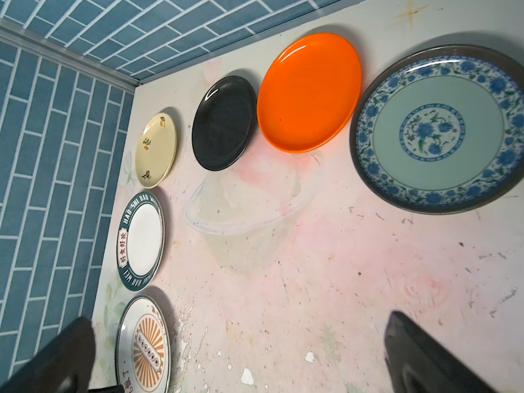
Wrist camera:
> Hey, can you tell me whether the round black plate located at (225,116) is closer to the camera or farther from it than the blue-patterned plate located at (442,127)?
Farther.
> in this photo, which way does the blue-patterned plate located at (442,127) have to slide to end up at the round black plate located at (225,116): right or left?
Left.
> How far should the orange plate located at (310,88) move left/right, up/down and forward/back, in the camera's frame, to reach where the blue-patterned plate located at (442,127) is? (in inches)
Right by 3.8 inches; down by 2.3 inches; back by 4.3 inches.
